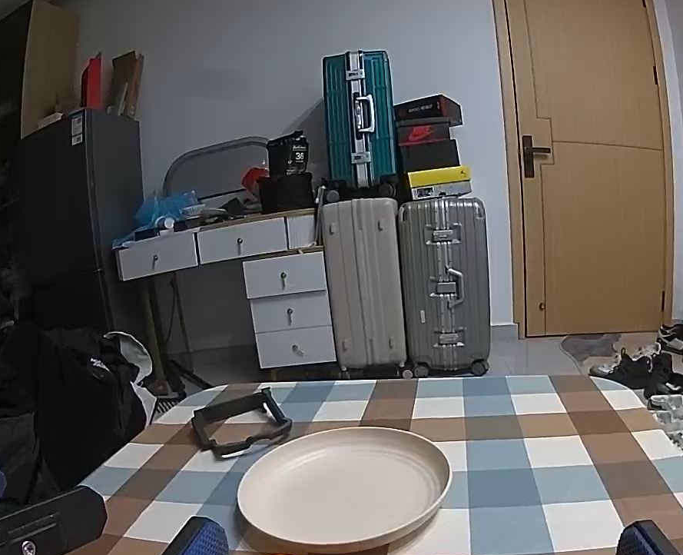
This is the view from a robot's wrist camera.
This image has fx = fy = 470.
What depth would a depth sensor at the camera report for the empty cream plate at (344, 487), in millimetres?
around 440 mm

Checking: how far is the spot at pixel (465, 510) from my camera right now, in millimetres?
around 376 mm

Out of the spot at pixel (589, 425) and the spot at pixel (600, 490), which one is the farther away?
the spot at pixel (589, 425)

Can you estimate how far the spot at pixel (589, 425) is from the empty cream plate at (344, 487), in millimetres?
around 308 mm

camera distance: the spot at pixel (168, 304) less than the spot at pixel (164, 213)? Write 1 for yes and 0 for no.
0

